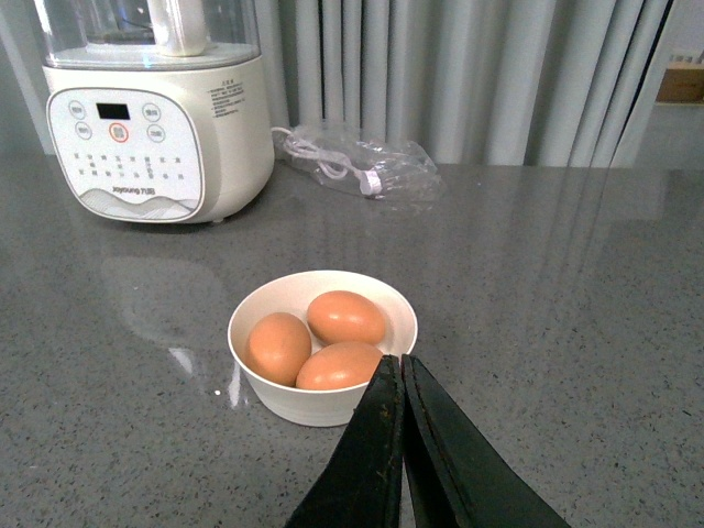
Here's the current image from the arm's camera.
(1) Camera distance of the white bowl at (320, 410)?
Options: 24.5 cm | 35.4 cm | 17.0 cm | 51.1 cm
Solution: 24.5 cm
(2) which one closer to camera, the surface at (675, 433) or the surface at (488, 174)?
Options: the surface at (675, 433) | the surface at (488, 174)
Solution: the surface at (675, 433)
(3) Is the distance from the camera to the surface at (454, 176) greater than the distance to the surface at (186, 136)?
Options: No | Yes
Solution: Yes
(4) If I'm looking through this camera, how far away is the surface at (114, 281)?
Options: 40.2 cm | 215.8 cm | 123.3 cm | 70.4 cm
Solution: 40.2 cm
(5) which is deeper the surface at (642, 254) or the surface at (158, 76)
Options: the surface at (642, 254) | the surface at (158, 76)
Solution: the surface at (642, 254)
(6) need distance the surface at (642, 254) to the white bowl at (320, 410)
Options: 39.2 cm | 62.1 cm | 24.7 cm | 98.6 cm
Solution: 39.2 cm
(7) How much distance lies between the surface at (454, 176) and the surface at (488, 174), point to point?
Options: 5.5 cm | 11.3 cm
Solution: 5.5 cm
